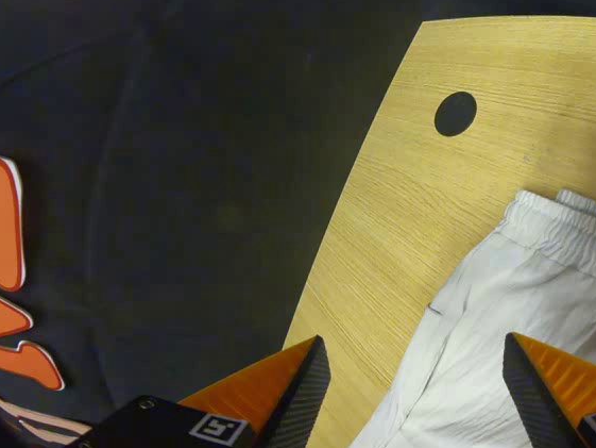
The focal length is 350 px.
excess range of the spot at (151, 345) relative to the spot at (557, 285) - 10.6 inches
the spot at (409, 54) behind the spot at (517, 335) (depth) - 11.3 inches
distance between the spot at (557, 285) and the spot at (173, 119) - 15.0 inches
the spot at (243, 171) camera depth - 15.5 inches
